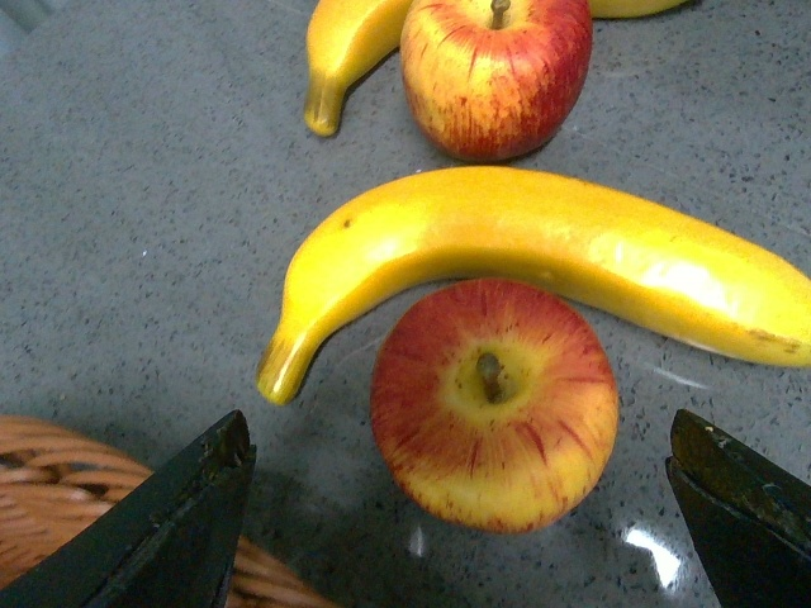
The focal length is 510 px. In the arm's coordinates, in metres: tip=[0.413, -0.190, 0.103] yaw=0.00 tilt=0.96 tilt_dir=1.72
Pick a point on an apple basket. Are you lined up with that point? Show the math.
Apple basket: pixel (63, 478)
Spot straight below the gripper: (460, 438)
Gap right in the picture ≈ -0.102 m
Gap up in the picture ≈ -0.010 m
Picture right, in the arm's axes = (cos(yaw), sin(yaw)) = (cos(0.00), sin(0.00)) = (1.000, 0.000)
Picture up, in the arm's axes = (-sin(yaw), cos(yaw)) = (0.000, 1.000)
Move = gap right × picture right + gap up × picture up = -0.102 × (1.000, 0.000) + (-0.010) × (0.000, 1.000) = (-0.102, -0.010) m
New position = tip + move = (0.413, -0.190) + (-0.102, -0.010) = (0.311, -0.200) m
Distance to move = √((-0.102)² + (-0.010)²) = 0.102 m
Lined up (within 0.02 m)? 0.102 ≥ 0.02, so no
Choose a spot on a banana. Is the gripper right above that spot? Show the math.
Banana: pixel (601, 246)
Spot straight below the gripper: (460, 438)
Gap right in the picture ≈ 0.045 m
Gap up in the picture ≈ 0.064 m
Picture right, in the arm's axes = (cos(yaw), sin(yaw)) = (cos(0.00), sin(0.00)) = (1.000, 0.000)
Picture up, in the arm's axes = (-sin(yaw), cos(yaw)) = (0.000, 1.000)
Move = gap right × picture right + gap up × picture up = 0.045 × (1.000, 0.000) + 0.064 × (0.000, 1.000) = (0.045, 0.064) m
New position = tip + move = (0.413, -0.190) + (0.045, 0.064) = (0.458, -0.126) m
Distance to move = √(0.045² + 0.064²) = 0.078 m
Lined up (within 0.02 m)? 0.078 ≥ 0.02, so no
